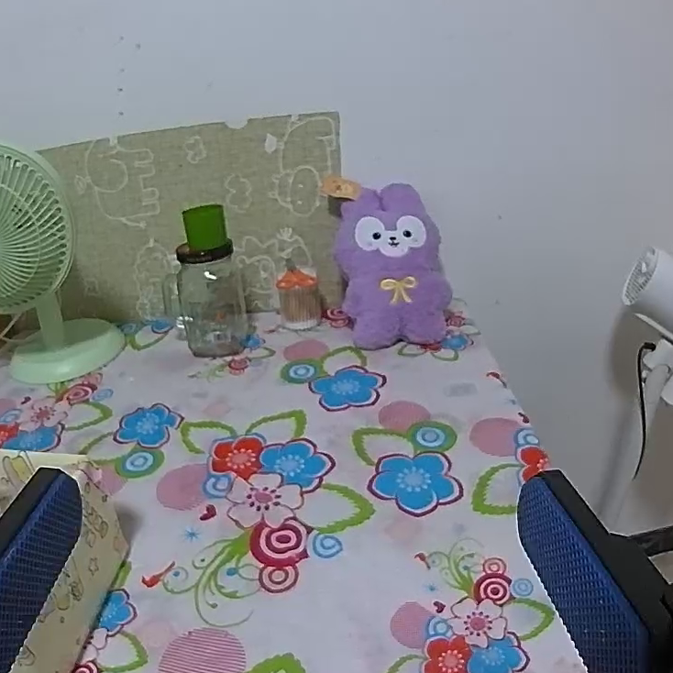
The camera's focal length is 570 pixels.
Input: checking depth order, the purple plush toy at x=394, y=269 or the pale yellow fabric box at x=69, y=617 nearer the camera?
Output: The pale yellow fabric box
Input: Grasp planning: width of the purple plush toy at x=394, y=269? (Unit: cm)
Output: Around 12.9 cm
